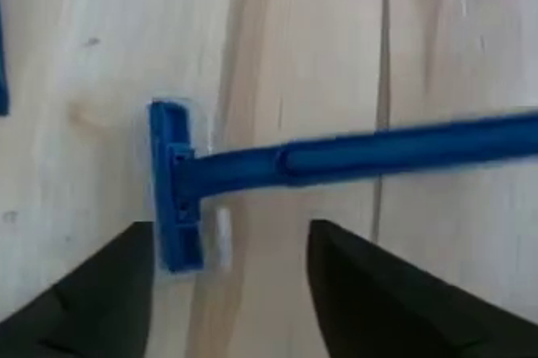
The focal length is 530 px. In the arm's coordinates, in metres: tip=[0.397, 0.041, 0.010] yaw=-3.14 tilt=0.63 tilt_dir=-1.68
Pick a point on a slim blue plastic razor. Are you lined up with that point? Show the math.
Slim blue plastic razor: at (355, 161)
Going straight down, the gripper lands at: (229, 258)
Error right in the image ≈ 0.021 m
Error up in the image ≈ 0.017 m
Image right, in the arm's axes = (cos(yaw), sin(yaw)) = (cos(-3.14), sin(-3.14)) = (-1.000, -0.002)
Image up, in the arm's axes = (-sin(yaw), cos(yaw)) = (0.002, -1.000)
Move = error right · image right + error up · image up = 0.021 · (-1.000, -0.002) + 0.017 · (0.002, -1.000) = (-0.021, -0.017) m
Goal = tip + move = (0.397, 0.041) + (-0.021, -0.017) = (0.376, 0.024) m
Distance to move = √((-0.021)² + (-0.017)²) = 0.027 m
Lined up (within 0.02 m)? 0.027 ≥ 0.02, so no
